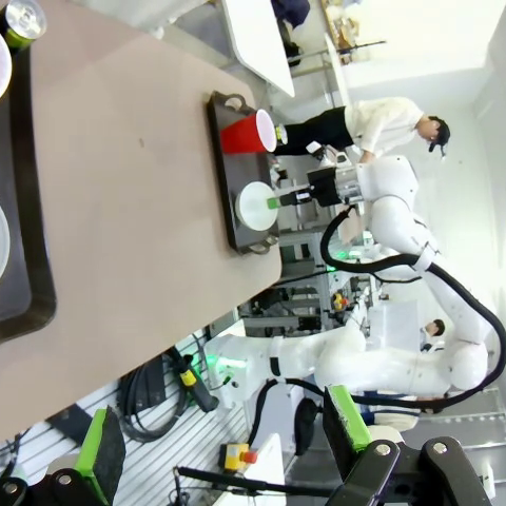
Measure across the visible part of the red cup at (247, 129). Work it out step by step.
True span ≈ 8.4 cm
Opposite edges: (246, 117), (250, 152)
Span in the image = √((250 − 246)² + (152 − 117)²) = 35 px
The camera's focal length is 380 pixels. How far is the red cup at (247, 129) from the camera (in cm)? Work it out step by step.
Depth = focal length × true span ÷ span in the image = 380 × 8.4 ÷ 35 = 91.2 cm
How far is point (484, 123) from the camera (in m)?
3.700
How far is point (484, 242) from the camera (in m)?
3.943
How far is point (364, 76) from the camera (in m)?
3.831
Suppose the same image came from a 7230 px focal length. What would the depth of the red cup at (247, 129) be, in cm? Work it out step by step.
Depth = focal length × true span ÷ span in the image = 7230 × 8.4 ÷ 35 = 1735.2 cm
